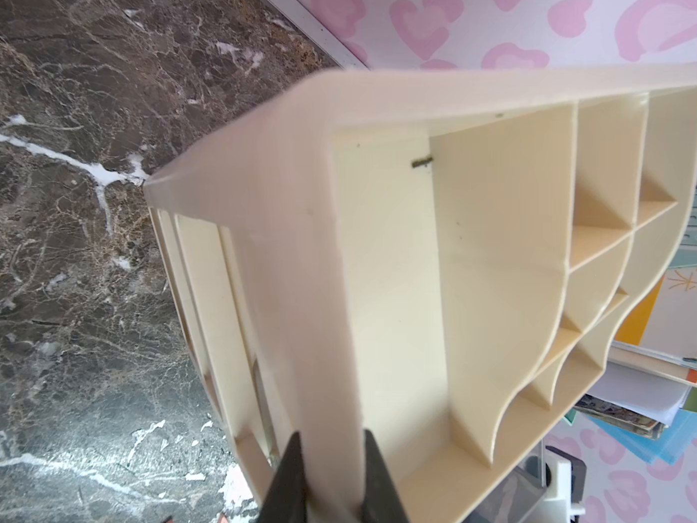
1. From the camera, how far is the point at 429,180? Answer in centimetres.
Approximately 13.5 cm.
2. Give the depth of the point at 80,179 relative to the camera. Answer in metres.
I'd estimate 0.250 m.
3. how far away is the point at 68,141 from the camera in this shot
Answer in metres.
Looks like 0.242 m.
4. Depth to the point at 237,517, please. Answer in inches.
The depth is 14.7 in.
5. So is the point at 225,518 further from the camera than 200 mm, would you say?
yes
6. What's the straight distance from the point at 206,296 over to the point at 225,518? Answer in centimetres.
Close to 32.8 cm.
